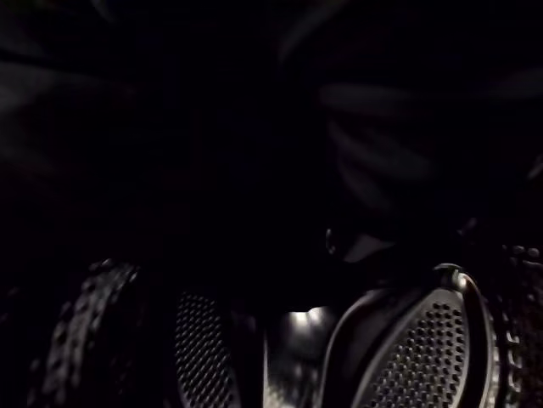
Estimate the camera's range to the spot at (296, 46).
1) 0.04 m
2) 0.07 m
3) 0.02 m
4) 0.12 m

2

How far do you reckon the spot at (400, 166) is from the spot at (25, 96)?
1) 0.24 m
2) 0.06 m
3) 0.03 m
4) 0.12 m

4

Depth reading at the spot at (13, 154)?
1) 0.08 m
2) 0.29 m
3) 0.55 m
4) 0.16 m

1

What is the true 3D distance from the spot at (13, 154) to the spot at (363, 135)?
1) 0.16 m
2) 0.11 m

2

Quick sanity check: the spot at (363, 135) more than 0.048 m out from the camera?
1) Yes
2) No

1

what is distance of the spot at (25, 96) to the camera
1) 0.08 m
2) 0.01 m
3) 0.02 m
4) 0.04 m

1

Estimate the true distance between the spot at (30, 104) and the spot at (296, 46).
1) 0.02 m
2) 0.08 m
3) 0.04 m
4) 0.17 m

2

What's the camera depth reading for the spot at (327, 84)?
1) 0.08 m
2) 0.04 m

1

